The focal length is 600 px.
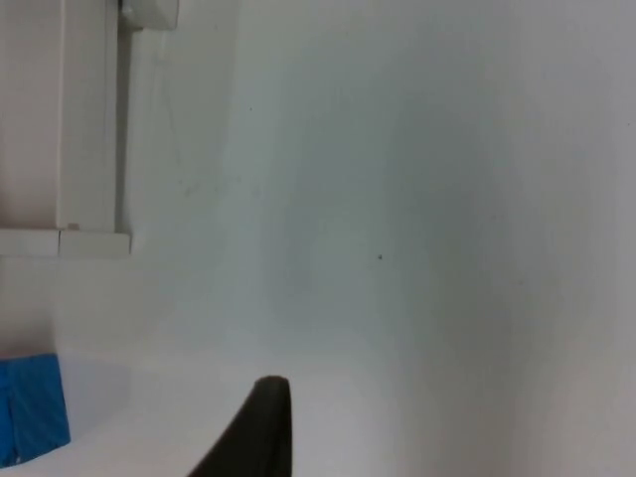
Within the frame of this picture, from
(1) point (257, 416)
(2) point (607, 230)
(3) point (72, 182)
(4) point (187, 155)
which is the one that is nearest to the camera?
(1) point (257, 416)

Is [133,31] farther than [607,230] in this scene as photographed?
Yes

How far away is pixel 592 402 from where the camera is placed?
31.0 cm

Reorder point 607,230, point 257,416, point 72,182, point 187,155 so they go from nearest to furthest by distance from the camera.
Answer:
point 257,416
point 72,182
point 607,230
point 187,155

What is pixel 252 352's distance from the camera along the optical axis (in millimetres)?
330

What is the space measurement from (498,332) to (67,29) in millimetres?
257

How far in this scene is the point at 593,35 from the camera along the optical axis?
332mm

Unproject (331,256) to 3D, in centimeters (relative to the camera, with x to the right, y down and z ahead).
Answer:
(0.8, 0.0, 33.2)

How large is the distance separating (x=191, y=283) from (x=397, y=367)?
0.122m

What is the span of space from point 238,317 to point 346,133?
11.9cm

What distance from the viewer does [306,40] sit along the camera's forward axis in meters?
0.348

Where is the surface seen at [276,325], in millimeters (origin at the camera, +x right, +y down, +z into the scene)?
(-22, 38, 330)

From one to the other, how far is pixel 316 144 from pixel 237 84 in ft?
0.192

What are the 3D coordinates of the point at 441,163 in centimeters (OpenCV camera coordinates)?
(6.8, -5.1, 33.2)

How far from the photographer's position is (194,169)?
345mm

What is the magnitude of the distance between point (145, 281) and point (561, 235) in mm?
227

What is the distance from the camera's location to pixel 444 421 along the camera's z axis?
31.6 cm

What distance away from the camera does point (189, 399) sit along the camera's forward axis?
330 mm

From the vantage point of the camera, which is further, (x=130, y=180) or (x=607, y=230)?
(x=130, y=180)

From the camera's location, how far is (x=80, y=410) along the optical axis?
1.100 ft

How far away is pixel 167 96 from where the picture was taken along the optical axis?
0.352 meters

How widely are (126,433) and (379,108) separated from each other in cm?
22.6

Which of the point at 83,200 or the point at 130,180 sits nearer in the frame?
the point at 83,200
